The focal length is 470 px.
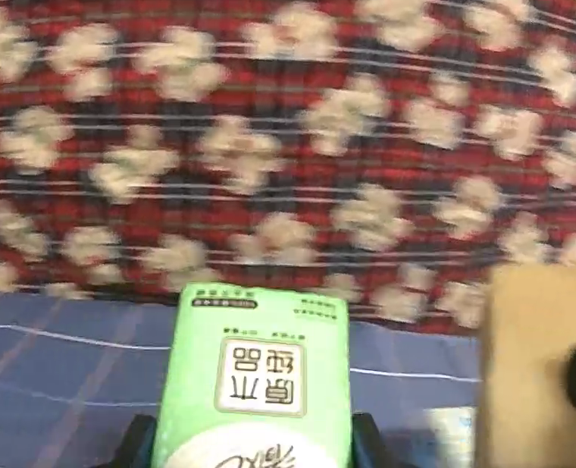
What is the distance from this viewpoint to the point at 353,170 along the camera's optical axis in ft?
1.467

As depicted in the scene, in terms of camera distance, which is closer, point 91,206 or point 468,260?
point 91,206

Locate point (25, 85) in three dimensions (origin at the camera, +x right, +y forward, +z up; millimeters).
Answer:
(-252, 389, 157)

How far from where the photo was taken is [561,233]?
500 millimetres

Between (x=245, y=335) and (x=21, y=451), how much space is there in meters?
0.235

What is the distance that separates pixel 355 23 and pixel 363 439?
0.390 meters

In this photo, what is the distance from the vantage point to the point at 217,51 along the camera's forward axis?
39.8 centimetres

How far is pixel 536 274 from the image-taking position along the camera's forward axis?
0.123 m

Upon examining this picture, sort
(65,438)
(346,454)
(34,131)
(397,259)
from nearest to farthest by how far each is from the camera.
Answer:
(346,454) < (65,438) < (34,131) < (397,259)

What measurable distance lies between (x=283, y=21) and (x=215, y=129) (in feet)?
0.394

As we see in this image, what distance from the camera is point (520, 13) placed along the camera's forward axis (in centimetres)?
40.3

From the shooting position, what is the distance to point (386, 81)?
1.376 ft

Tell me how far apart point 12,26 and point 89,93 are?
0.116m

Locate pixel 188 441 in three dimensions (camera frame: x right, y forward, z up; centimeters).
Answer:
(-2.2, 9.5, -4.6)

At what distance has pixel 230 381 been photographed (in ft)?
0.355

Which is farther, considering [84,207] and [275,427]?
[84,207]

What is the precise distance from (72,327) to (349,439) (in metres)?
0.393

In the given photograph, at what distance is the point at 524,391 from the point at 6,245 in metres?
0.522

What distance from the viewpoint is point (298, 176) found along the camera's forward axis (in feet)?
1.455

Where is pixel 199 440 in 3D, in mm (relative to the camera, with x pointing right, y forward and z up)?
(-20, 96, -46)

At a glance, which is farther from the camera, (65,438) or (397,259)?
(397,259)

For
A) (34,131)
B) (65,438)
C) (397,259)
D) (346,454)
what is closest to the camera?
(346,454)

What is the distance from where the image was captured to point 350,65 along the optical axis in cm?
41.2
